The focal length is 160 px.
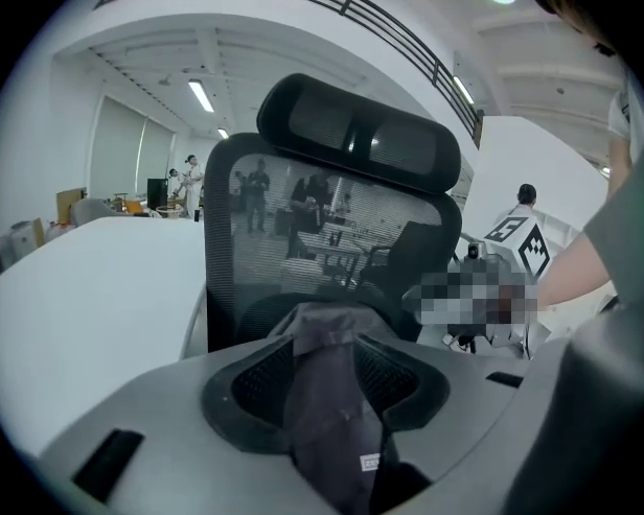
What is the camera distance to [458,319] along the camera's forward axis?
0.423ft

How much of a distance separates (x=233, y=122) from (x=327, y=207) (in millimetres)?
4740

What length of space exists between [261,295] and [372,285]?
0.224 meters

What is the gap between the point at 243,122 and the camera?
2955mm

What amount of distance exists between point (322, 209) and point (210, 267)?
8.69 inches

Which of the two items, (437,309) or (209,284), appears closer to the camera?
(437,309)

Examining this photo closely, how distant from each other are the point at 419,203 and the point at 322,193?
19.8 cm

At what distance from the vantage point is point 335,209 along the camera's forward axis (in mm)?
283

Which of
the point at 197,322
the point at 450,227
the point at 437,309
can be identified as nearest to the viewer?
the point at 437,309

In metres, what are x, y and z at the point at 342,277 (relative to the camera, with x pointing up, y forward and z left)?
(-0.040, 0.311, -0.041)

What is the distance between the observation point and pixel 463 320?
0.125 m

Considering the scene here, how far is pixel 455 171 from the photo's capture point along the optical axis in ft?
0.714

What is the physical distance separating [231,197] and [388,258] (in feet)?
1.033

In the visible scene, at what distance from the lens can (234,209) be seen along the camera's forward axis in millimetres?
238

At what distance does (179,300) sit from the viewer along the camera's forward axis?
0.182 meters

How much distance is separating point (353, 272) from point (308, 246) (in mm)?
105

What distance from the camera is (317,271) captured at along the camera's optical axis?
0.297 m

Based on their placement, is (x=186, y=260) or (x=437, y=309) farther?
(x=186, y=260)

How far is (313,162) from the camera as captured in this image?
0.256 meters

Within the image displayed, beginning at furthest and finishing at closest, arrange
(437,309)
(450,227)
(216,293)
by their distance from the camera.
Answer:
(450,227) → (216,293) → (437,309)

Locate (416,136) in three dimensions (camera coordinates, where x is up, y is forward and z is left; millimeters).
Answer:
(223, 221, -172)

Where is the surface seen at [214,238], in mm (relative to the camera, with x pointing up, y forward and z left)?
(32, 233, 178)

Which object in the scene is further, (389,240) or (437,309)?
(389,240)
